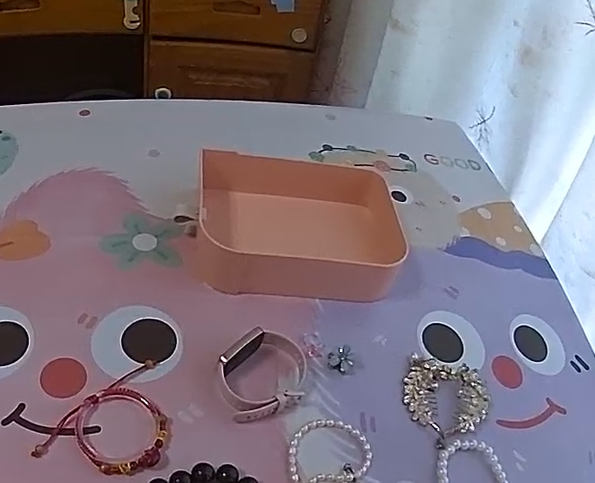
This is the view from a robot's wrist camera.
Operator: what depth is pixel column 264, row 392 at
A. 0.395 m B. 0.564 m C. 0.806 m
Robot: A. 0.395 m
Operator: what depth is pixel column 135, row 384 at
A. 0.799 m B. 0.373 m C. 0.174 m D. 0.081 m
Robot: B. 0.373 m
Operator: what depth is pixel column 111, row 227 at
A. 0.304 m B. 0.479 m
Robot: B. 0.479 m
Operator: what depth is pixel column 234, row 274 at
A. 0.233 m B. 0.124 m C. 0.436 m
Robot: C. 0.436 m
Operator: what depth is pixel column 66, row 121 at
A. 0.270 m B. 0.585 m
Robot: B. 0.585 m
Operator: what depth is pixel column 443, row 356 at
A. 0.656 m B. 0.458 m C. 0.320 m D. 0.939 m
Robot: B. 0.458 m
